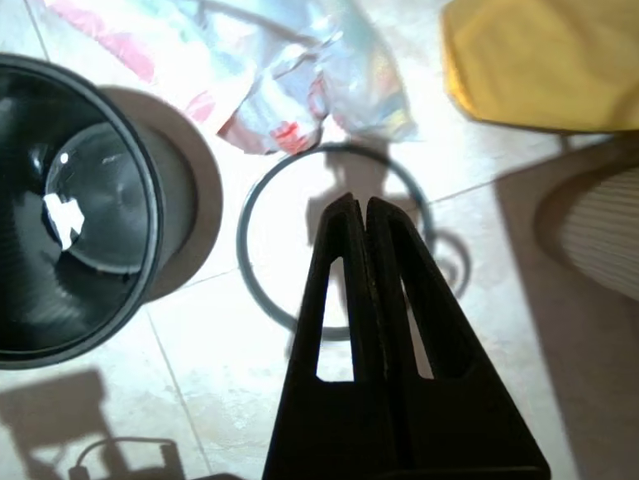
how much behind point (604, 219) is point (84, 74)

~13.7 centimetres

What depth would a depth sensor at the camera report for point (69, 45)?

~65.7 centimetres

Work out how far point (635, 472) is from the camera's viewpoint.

~72.8 centimetres

